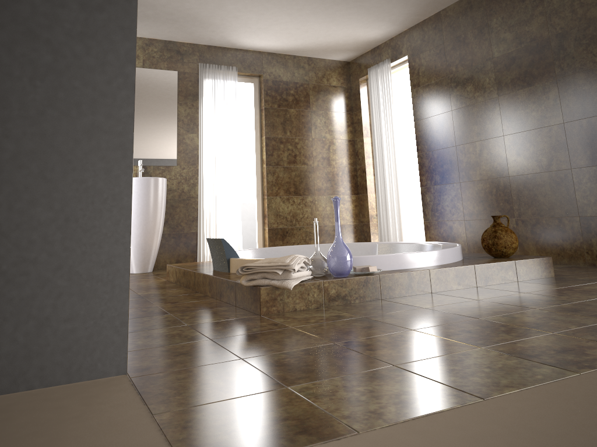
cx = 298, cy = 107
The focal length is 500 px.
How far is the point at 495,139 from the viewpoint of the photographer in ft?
14.8

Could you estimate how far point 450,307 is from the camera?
2.30 m

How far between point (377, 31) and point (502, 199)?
7.66ft

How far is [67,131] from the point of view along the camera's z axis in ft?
5.05

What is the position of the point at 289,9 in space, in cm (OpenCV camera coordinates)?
(-9, -99, 507)

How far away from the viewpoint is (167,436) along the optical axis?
101 cm

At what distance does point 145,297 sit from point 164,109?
2753mm

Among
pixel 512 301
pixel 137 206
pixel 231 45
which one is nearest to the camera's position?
pixel 512 301

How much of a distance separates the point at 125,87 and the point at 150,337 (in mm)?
995

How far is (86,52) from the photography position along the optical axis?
162 centimetres

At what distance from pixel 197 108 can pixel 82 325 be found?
436 cm

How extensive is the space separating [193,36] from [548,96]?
144 inches

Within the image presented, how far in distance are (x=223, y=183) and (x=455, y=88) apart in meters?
2.69

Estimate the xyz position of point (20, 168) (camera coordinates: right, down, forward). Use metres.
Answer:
(-0.81, 0.18, 1.46)

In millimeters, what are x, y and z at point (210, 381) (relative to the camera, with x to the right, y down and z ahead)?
(-236, 738, 1357)

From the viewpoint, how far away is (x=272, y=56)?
6.31m

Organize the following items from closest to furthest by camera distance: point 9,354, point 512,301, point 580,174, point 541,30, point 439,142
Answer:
point 9,354 < point 512,301 < point 580,174 < point 541,30 < point 439,142

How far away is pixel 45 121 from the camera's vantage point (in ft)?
4.98

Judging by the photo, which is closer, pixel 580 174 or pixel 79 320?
pixel 79 320

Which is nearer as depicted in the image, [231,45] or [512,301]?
[512,301]

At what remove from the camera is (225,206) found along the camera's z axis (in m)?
5.58

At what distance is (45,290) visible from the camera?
142 cm
